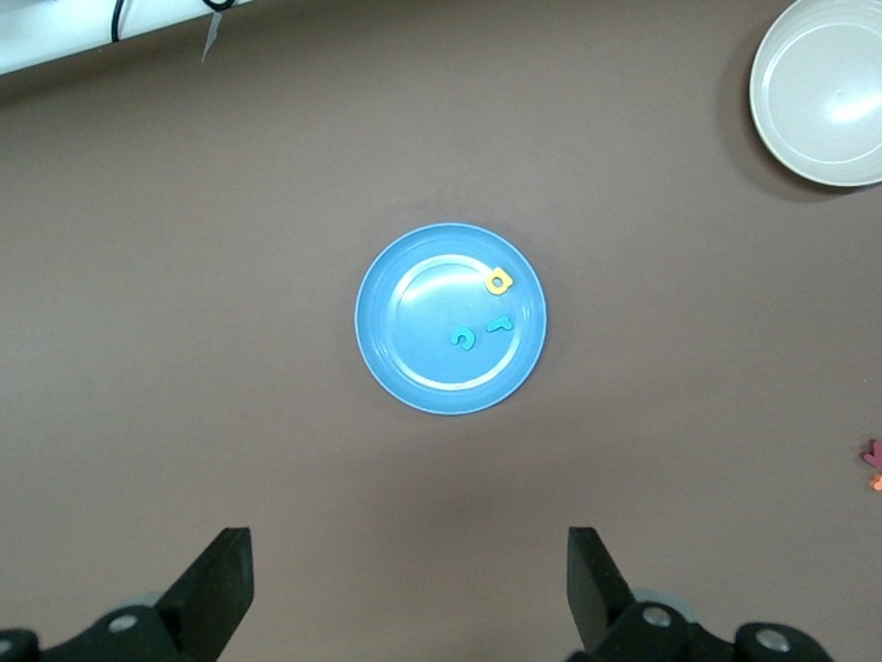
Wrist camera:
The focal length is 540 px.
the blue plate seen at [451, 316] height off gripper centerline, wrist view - 1.9 inches up
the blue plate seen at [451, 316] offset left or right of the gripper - 0.6 inches right
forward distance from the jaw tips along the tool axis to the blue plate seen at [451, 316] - 16.1 inches
